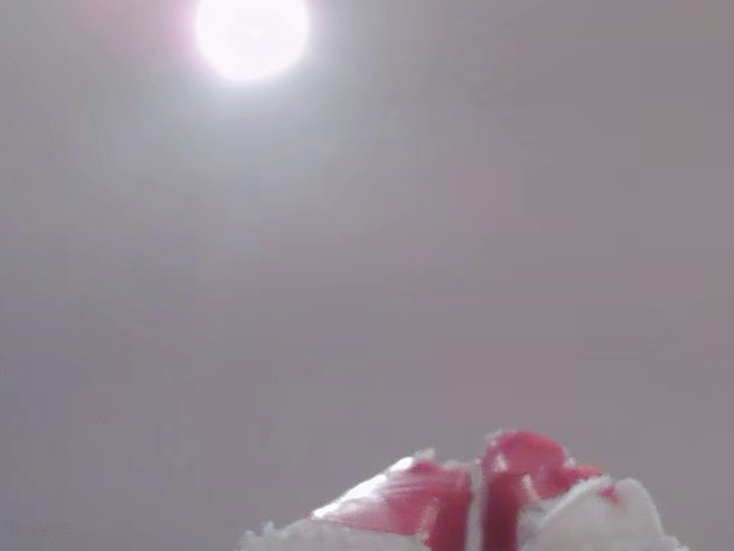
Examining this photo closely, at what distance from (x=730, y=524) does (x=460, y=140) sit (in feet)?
0.990

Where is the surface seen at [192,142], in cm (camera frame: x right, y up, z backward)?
(-11.1, 8.5, -78.1)

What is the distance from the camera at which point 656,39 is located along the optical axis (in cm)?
78.2

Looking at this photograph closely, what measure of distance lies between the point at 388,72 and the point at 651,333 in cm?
23.6

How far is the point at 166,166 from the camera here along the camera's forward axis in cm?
77.9

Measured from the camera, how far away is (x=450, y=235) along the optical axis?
2.522 ft

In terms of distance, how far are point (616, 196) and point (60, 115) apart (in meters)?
0.365

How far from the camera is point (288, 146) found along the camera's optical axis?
0.779m

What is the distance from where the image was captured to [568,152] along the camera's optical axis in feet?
2.539

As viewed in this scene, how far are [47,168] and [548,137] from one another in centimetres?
32.4

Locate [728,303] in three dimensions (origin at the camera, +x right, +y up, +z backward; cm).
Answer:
(23.0, -1.9, -75.8)

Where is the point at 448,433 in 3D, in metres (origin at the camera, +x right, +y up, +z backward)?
(0.050, -0.098, -0.753)

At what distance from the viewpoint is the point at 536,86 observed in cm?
78.0

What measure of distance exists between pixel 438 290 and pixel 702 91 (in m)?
0.218

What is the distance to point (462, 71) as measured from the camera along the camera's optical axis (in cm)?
78.3

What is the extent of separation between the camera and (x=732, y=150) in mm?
772

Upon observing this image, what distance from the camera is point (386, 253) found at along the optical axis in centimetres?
76.9

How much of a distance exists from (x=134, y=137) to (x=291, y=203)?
0.112 metres
